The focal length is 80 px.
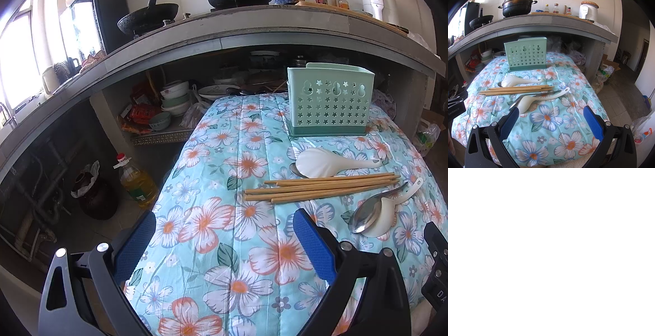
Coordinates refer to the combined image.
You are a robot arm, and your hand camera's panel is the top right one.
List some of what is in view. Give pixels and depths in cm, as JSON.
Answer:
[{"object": "chopsticks", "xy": [516, 90], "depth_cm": 23.9}, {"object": "white rice paddle", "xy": [520, 81], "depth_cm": 28.0}, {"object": "plastic bags", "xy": [605, 72], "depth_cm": 74.3}]

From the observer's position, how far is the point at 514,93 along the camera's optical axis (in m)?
0.235

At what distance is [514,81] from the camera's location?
27.2 cm

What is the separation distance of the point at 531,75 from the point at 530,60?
0.269ft

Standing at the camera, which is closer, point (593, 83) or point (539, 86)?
point (539, 86)

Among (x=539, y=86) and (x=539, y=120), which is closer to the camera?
(x=539, y=120)

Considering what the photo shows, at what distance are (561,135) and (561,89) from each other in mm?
158

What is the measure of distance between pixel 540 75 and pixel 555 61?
163 millimetres

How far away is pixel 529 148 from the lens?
0.385 feet

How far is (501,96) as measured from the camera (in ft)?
0.725

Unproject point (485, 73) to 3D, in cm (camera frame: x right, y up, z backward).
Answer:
(-34.5, 6.6, -31.6)

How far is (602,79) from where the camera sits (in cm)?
80.9

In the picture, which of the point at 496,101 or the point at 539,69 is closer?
the point at 496,101

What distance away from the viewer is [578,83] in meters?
0.308

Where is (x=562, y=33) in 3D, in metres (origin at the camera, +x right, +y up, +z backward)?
(0.122, 0.539, -0.689)

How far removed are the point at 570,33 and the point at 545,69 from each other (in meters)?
0.360

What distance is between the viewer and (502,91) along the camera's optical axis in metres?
0.233

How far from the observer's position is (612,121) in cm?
63.7
